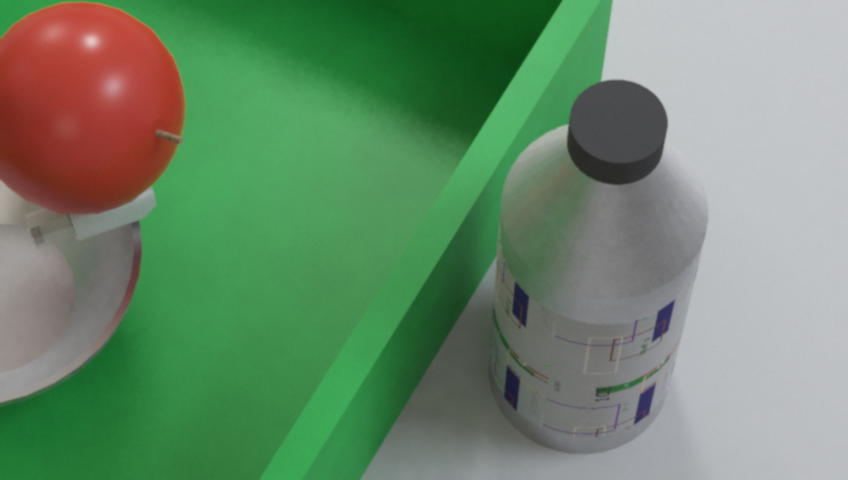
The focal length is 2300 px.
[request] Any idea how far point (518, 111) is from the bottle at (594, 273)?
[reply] 111 mm.
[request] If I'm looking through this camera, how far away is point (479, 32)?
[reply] 905 mm.
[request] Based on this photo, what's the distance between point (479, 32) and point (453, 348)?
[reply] 131 mm.
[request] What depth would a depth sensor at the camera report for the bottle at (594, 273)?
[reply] 726 mm.
